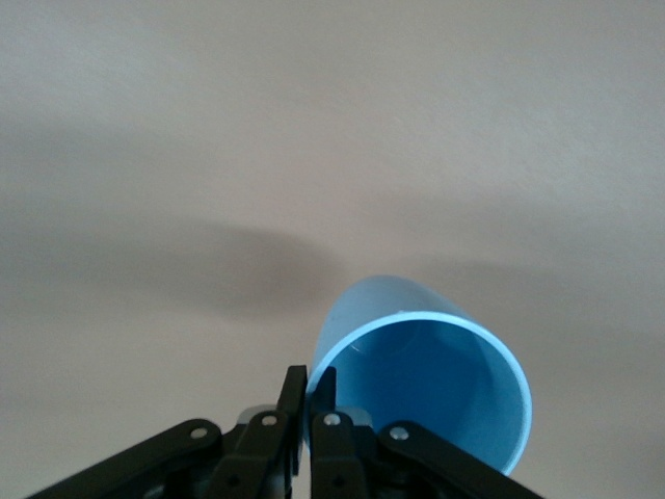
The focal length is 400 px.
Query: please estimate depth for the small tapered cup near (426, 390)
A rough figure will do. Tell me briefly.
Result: Looks like 20 cm.
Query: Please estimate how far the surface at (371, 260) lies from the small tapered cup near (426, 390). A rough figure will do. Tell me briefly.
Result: About 14 cm, straight-line.
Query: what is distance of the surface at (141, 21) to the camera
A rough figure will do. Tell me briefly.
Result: The camera is 27 cm from the surface at (141, 21).
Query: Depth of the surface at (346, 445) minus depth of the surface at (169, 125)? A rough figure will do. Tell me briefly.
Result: Depth difference is -19 cm.
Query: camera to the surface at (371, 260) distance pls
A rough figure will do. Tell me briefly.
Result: The camera is 33 cm from the surface at (371, 260).
